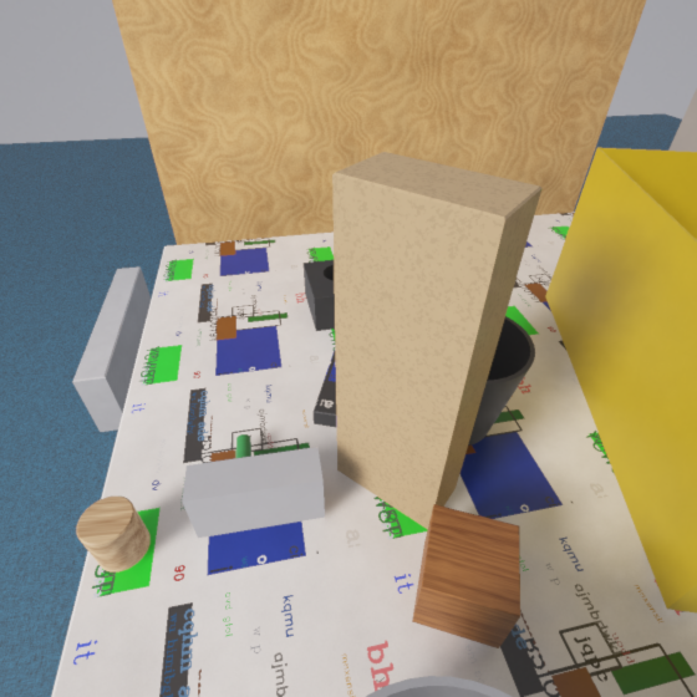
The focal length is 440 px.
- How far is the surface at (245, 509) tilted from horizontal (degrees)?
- 90 deg
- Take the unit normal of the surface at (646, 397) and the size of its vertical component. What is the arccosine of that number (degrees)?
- 90 deg
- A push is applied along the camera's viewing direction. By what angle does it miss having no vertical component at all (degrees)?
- 40 deg
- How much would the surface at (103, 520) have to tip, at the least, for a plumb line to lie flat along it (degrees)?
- 90 deg
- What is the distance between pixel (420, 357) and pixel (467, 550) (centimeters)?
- 10.1 centimetres
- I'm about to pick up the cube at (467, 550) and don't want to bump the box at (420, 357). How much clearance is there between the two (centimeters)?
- 0.9 centimetres
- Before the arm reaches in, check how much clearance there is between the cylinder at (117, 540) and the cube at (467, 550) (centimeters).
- 15.6 centimetres
